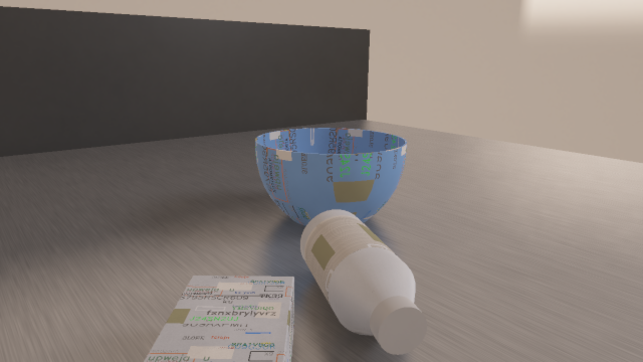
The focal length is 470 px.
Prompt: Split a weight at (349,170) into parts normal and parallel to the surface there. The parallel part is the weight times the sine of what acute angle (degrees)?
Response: 86

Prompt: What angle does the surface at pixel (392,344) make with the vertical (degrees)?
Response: 0

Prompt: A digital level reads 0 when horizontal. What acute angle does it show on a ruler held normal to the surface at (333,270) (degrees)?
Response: 29

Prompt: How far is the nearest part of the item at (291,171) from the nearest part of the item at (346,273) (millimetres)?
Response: 64

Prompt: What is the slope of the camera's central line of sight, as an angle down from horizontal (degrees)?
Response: 15

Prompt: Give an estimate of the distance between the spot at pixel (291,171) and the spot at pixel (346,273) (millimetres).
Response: 178

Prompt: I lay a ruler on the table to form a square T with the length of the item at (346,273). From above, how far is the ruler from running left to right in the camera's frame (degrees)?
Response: 16

